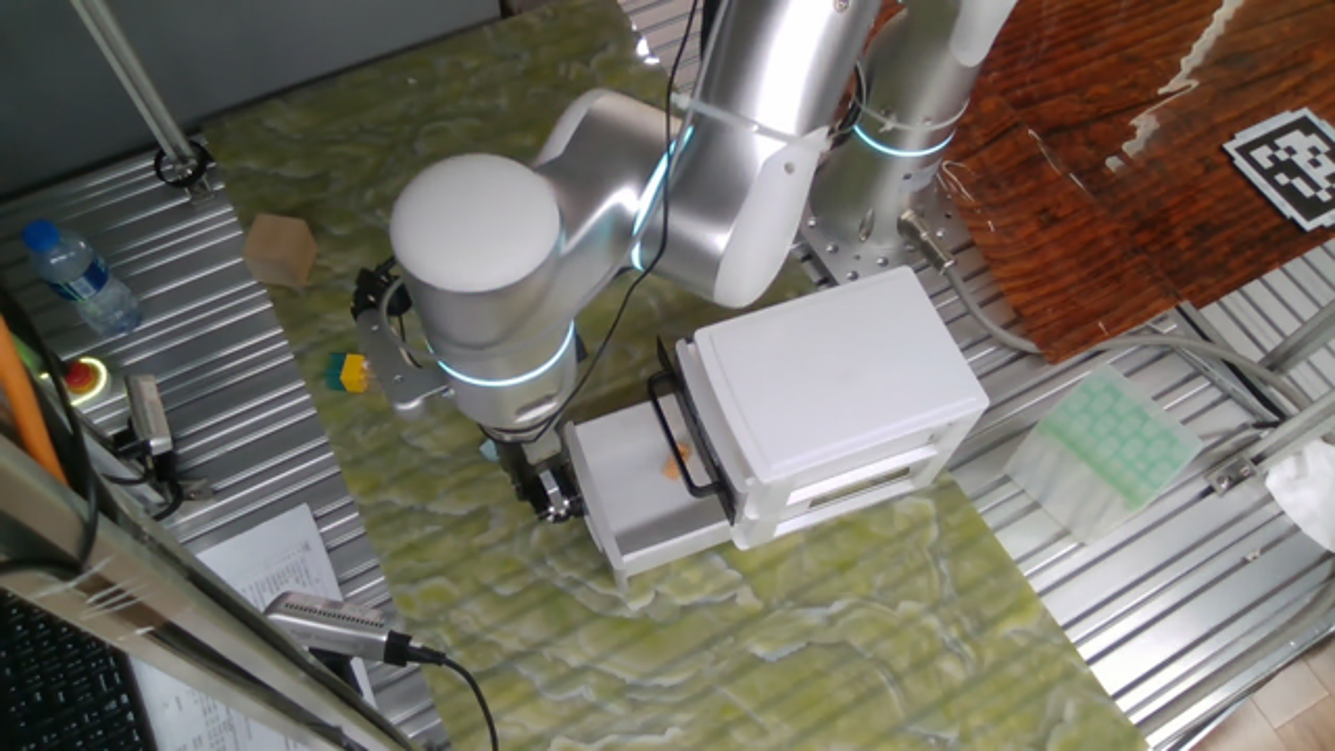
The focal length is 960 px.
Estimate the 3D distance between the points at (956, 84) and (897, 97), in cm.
6.0
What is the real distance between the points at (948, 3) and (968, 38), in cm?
4.7
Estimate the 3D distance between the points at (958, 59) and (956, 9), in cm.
7.1
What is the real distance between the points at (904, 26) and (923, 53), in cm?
3.3
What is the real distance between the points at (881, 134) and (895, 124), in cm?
2.6
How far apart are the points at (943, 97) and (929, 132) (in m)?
0.053
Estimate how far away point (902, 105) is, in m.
1.022
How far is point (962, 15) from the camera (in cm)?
89.5
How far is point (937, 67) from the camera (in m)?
0.970
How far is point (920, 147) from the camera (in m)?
1.072
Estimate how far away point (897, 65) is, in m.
0.991
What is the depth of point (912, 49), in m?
0.967
